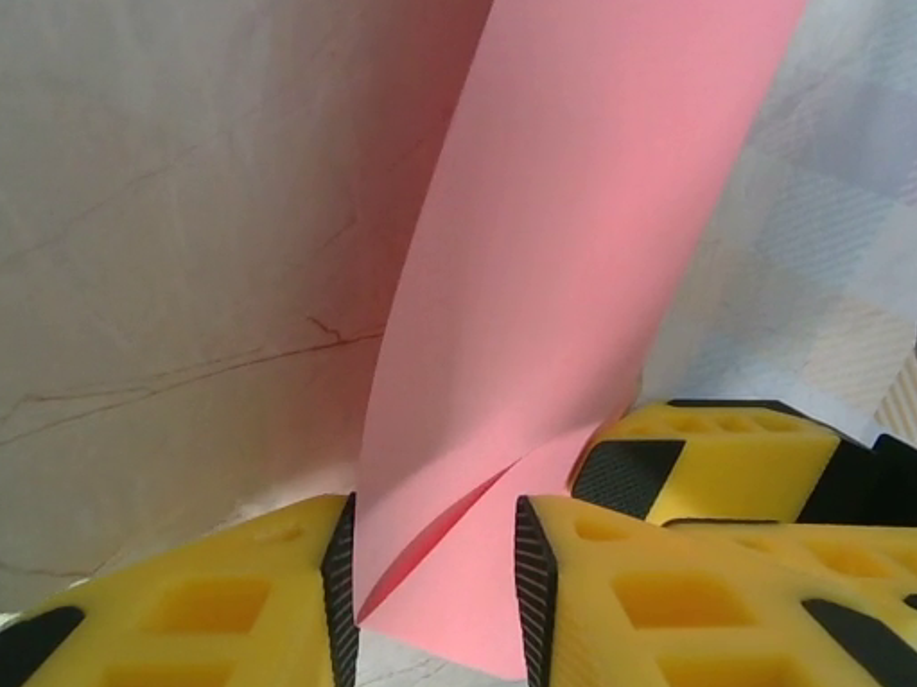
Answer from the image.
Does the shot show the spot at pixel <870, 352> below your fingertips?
no

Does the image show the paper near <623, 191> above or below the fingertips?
above

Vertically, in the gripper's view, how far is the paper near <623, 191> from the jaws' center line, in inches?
up: 1.2 inches

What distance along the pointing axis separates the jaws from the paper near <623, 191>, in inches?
1.7 inches

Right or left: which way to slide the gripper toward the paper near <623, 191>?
right

